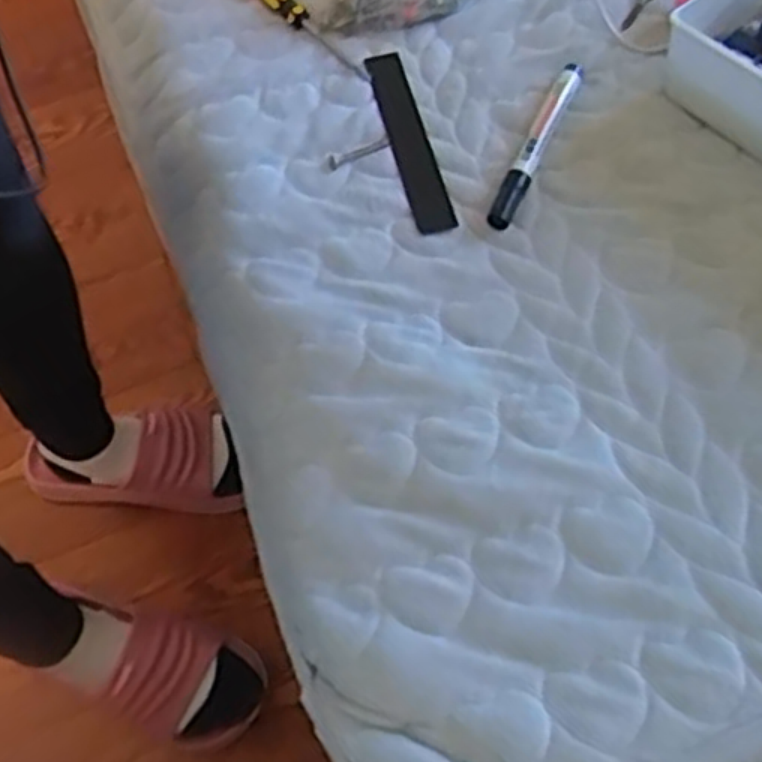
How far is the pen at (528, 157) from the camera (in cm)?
57.5
